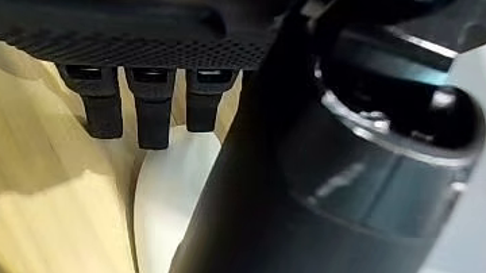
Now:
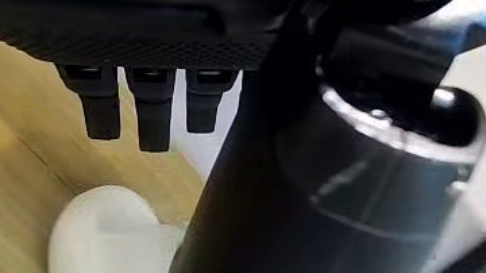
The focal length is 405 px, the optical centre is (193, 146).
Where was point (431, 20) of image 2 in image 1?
moved
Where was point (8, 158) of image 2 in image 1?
hidden
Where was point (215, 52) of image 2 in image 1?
on the gripper
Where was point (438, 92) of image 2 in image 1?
on the gripper
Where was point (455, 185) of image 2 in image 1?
on the gripper
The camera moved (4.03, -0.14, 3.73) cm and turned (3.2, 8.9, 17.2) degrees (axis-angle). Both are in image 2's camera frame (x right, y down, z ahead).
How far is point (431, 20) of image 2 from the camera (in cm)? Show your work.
Same point in image 1: it moved, so can't triangulate
Depth by eye ≈ 5.3 cm
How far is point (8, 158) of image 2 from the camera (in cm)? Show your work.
Same point in image 1: hidden, so can't triangulate
Depth by eye ≈ 24.9 cm
